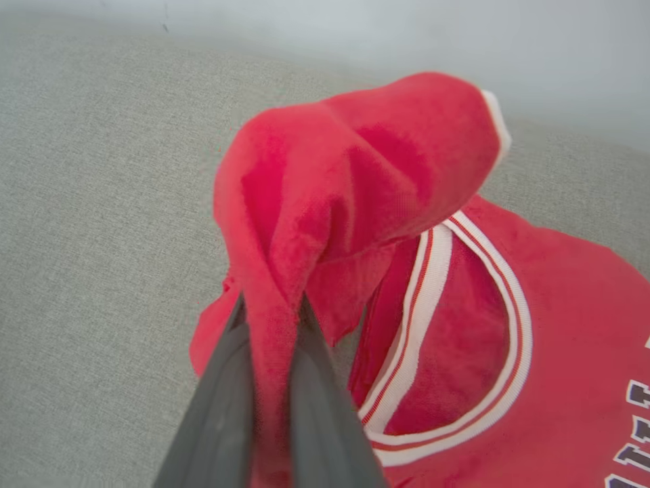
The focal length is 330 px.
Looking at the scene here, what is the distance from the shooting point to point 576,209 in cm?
25.6

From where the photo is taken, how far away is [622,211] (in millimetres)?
259

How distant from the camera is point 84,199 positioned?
246 millimetres

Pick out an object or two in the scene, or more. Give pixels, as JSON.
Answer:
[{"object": "red garment", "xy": [360, 155]}]

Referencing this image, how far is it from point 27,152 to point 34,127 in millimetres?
26

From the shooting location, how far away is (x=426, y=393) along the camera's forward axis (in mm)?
178

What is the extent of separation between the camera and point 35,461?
187mm

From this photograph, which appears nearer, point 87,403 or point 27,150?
point 87,403

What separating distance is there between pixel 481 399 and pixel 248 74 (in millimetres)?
299

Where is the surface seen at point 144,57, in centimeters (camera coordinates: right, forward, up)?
(-16.9, 30.5, 17.5)

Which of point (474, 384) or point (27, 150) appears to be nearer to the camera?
point (474, 384)

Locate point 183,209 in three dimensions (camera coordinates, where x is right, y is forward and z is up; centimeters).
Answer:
(-10.6, 24.4, 2.6)

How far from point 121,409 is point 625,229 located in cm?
36.9

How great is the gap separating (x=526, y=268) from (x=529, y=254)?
0.01 metres

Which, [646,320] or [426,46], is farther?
[426,46]

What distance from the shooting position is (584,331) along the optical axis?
18.2 centimetres

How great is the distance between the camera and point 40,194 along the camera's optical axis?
0.25 metres

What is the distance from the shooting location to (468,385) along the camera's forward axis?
0.18m
